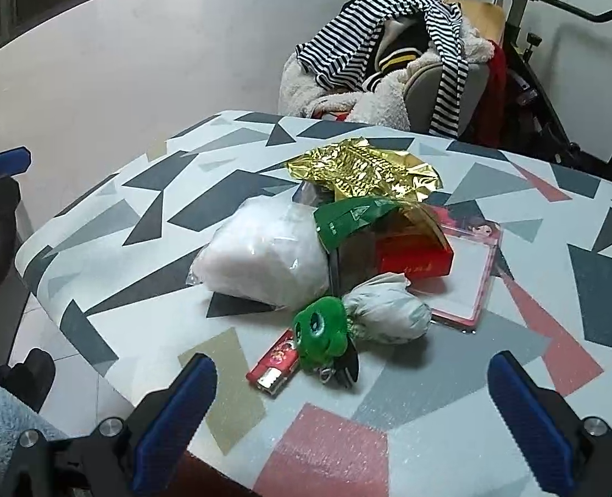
Input: Figure out the depth difference between pixel (580, 39) and the closer pixel (483, 219)
Report lengths in millimetres.
Output: 428
Input: Say the depth of pixel (325, 226). Report lengths in millimetres.
Output: 246
Input: how far behind pixel (451, 190), depth-wise, is pixel (341, 114)? Report lengths in millimetres.
Output: 458
Input: What's the z-distance of pixel (221, 435) from the camera? Report lengths in millimetres.
Output: 187
Input: Checking: how far is pixel (290, 413) from my camera right now? Report lengths in millimetres.
Output: 194
Input: How far are pixel (325, 226) and pixel (221, 435) from each other? Report lengths in millimetres.
Output: 162
Input: Pixel (290, 413) to pixel (451, 190), how far? Report lengths in millimetres.
Output: 329
